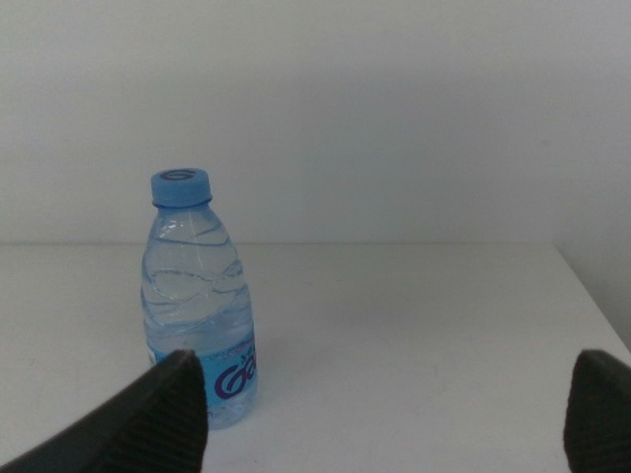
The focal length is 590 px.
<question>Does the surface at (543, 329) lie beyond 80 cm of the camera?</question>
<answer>No</answer>
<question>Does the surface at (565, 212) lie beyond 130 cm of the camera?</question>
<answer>No</answer>
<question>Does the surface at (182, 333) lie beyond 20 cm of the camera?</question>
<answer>Yes</answer>
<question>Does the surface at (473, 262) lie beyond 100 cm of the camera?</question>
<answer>No</answer>
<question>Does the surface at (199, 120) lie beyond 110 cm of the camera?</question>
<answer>No</answer>
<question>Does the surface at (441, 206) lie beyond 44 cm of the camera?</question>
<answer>Yes</answer>
